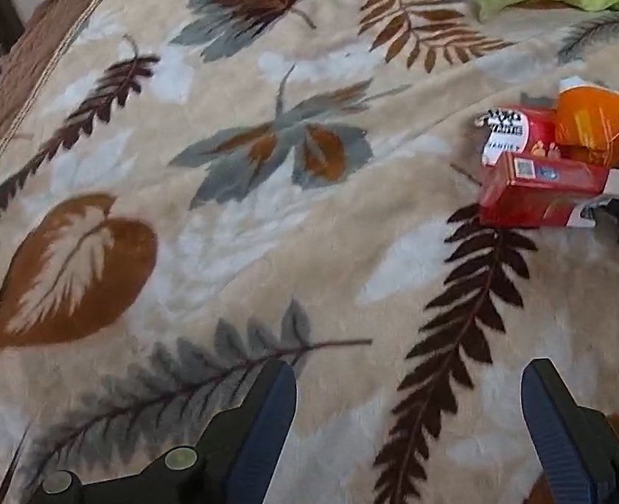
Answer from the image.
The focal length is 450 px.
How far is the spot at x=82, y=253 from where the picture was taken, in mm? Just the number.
295
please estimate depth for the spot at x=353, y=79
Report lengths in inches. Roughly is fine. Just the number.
14
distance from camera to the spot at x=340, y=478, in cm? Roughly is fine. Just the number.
22
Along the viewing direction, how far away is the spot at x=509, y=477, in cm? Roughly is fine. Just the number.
21
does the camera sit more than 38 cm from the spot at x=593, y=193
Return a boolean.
false
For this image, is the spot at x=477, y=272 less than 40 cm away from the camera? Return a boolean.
true
